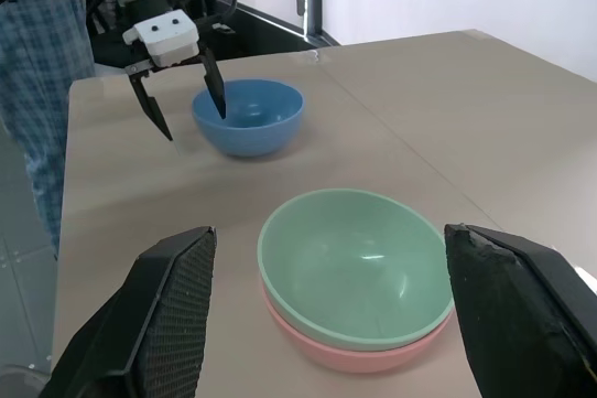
true width of the blue bowl seen at <264, 108> ... 4.5 inches.
Euclidean distance the blue bowl seen at <264, 108> to the pink bowl seen at <337, 359> ... 13.8 inches.
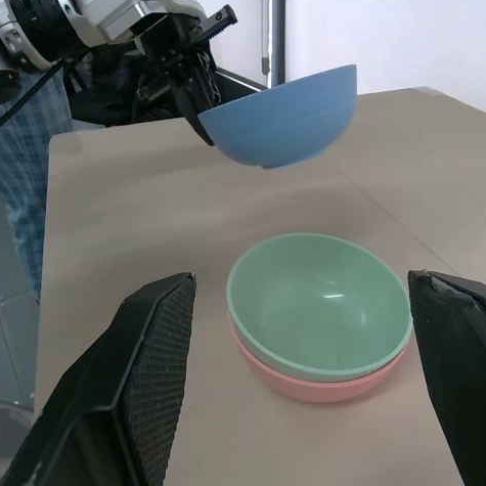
Euclidean distance the pink bowl seen at <306, 391> to the blue bowl seen at <283, 125> ... 7.2 inches.
